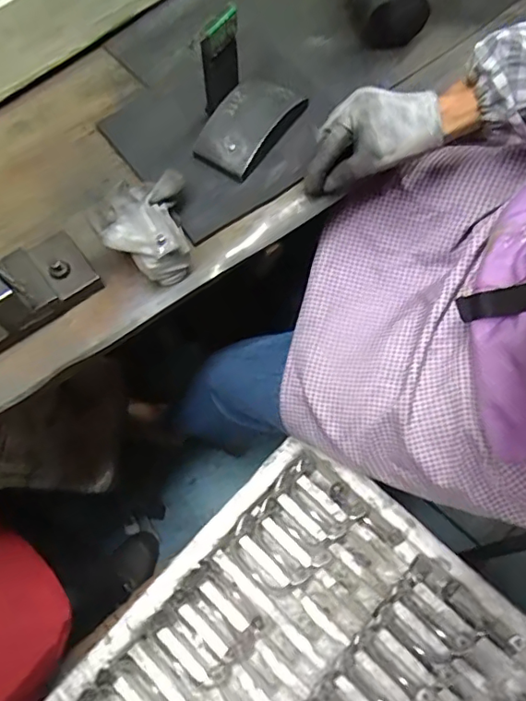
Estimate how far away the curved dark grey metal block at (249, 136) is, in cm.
53.1
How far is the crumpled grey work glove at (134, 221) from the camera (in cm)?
48.2
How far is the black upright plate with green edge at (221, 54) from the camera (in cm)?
48.9
